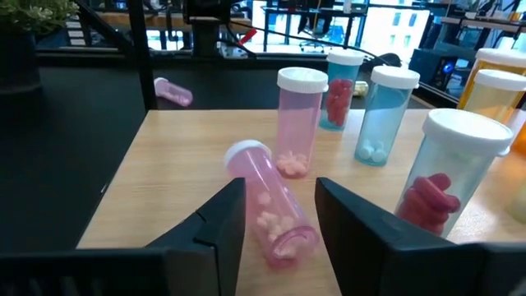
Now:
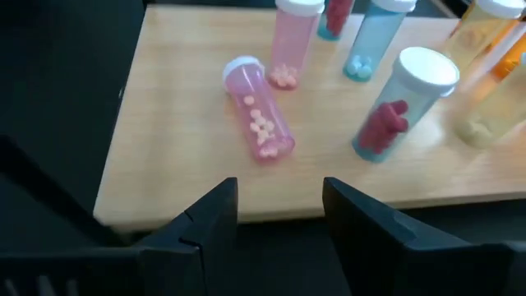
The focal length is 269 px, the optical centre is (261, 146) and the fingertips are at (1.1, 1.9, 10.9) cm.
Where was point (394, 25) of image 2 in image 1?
[401, 110]
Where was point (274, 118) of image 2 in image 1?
[287, 207]
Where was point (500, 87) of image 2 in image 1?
out of view
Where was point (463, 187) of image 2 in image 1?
out of view
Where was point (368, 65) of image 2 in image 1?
[381, 149]
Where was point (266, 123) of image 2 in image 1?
[278, 213]
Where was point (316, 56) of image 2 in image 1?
[322, 145]
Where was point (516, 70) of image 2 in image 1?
out of view
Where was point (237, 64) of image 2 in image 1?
[241, 147]
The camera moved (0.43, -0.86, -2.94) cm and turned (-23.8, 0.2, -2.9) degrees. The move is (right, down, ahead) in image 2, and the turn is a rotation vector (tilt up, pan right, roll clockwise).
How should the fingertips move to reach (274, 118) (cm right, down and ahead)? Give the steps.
In image 1: (287, 207)
Lens distortion: small
With the camera's turn undone = (287, 207) rotated by (23.8, -0.2, 2.9) degrees = (286, 95)
Shift in y = 95 - 118 = -23 px
Pixels from centre = 95 - 146 = -51 px
Depth = (focal length * move down - pixels from centre * move ahead) / shift = (269 * (-0.86) - (-51) * (-2.94)) / (-23) = (-231.34 - 149.94) / (-23) = -381.28 / (-23) = 16.6 cm
Right of the camera = (x - centre x) * depth / focal length = (274 - 261) * 16.6 / 269 = 0.8 cm
Down from the camera = (y - centre y) * depth / focal length = (118 - 146) * 16.6 / 269 = -1.7 cm
Offset = (right, down, depth) - fingertips = (0.8, -1.7, 16.6) - (1.1, 1.9, 10.9) = (-0.3, -3.6, 5.7) cm
Between the fingers? no
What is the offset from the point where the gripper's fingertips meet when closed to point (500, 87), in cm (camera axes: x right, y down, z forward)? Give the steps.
In image 1: out of view, so can't triangulate
Depth by eye ≈ 15.2 cm
Right of the camera ≈ 13.8 cm
Down from the camera ≈ -3.4 cm
Offset = (right, down, depth) - fingertips = (13.8, -3.4, 15.2) - (1.1, 1.9, 10.9) = (12.7, -5.3, 4.3) cm
Between the fingers? no
